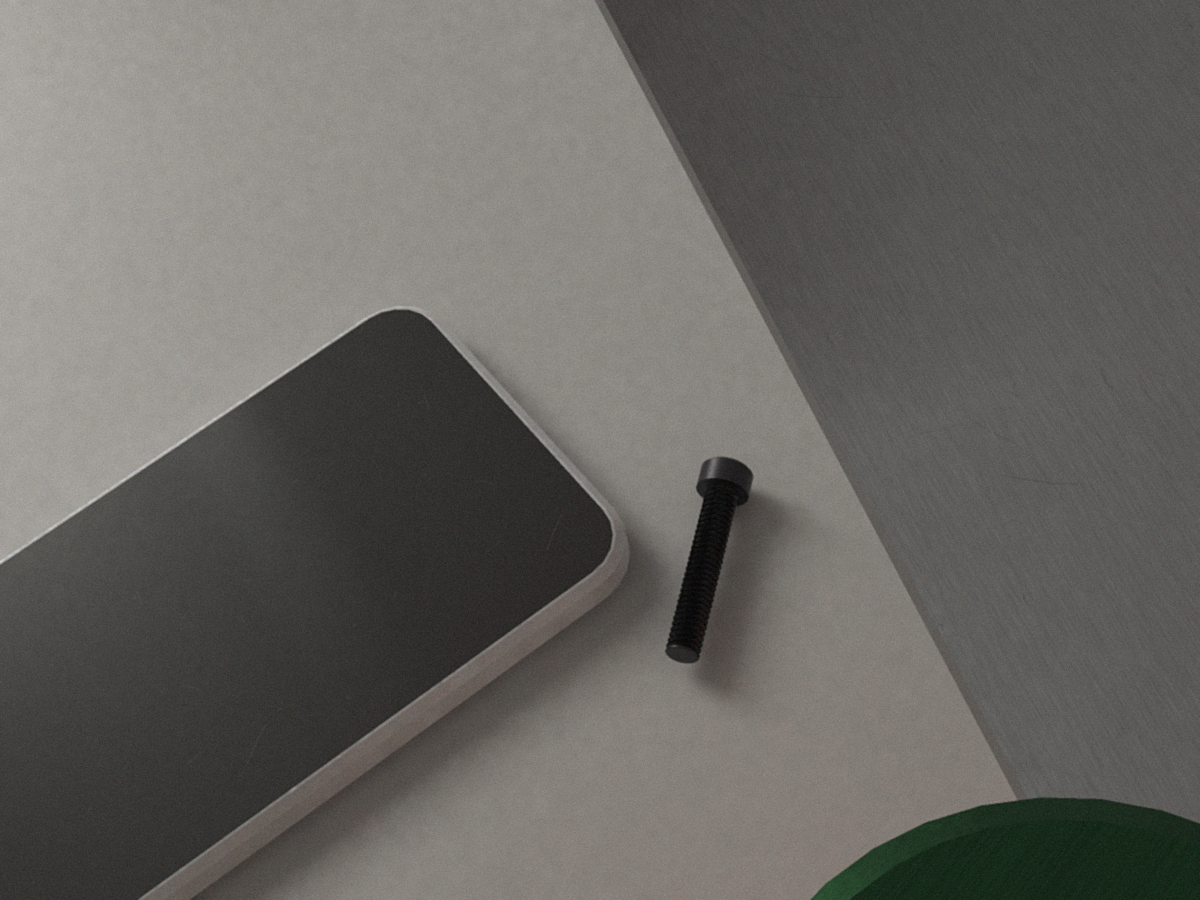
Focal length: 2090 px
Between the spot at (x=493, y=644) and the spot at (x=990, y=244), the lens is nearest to the spot at (x=493, y=644).
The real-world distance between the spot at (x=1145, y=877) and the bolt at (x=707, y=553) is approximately 16 centimetres.
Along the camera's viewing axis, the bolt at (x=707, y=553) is 35 centimetres out.
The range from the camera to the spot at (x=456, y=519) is 36 centimetres.
